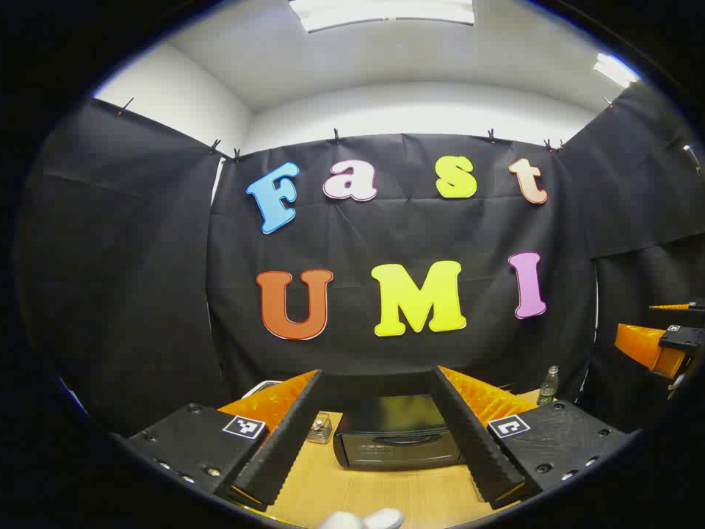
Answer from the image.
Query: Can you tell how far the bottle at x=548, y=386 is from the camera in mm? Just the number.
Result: 383
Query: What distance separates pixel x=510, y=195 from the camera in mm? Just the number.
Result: 755
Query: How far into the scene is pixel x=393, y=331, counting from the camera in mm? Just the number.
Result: 741
